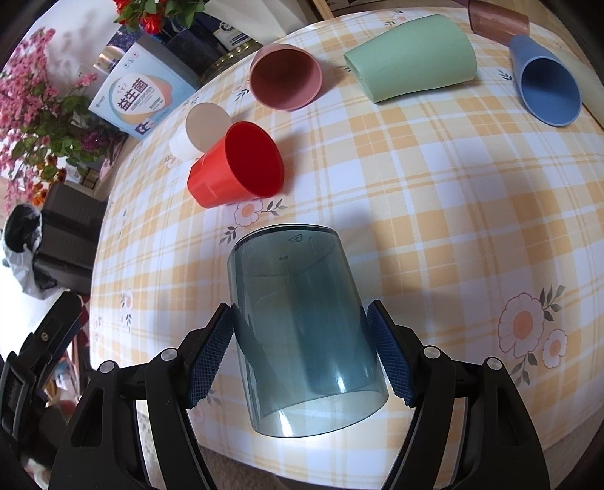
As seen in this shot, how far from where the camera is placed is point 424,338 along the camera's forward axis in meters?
0.11

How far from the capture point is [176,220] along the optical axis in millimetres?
253

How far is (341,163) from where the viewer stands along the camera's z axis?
171 mm

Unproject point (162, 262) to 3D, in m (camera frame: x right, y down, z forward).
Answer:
(-0.161, 0.015, 0.245)

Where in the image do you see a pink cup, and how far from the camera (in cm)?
(285, 77), 20.8 cm

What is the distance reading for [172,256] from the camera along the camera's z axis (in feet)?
0.78

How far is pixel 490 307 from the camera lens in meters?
0.10

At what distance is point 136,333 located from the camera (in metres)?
0.24

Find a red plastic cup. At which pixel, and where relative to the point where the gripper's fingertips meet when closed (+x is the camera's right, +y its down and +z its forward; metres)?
(238,166), offset (-0.044, -0.098, 0.029)

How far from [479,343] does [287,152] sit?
0.21 m

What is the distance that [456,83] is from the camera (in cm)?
12.7

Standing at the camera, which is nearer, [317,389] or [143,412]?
[317,389]

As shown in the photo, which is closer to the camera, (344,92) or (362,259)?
(362,259)

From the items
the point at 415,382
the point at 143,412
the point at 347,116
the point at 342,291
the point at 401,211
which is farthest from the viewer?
the point at 143,412

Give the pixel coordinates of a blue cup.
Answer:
[545,81]

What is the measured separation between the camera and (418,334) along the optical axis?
0.383 ft

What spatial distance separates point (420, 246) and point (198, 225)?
0.21 meters

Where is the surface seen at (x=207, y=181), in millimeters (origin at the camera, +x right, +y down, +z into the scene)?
(-70, -53, 164)

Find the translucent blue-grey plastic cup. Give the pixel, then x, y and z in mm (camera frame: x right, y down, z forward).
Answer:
(302, 331), at (2, 31, 85)

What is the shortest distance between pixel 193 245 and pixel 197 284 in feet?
0.14

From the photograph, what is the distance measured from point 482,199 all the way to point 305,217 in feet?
0.43

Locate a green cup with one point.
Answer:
(415, 57)
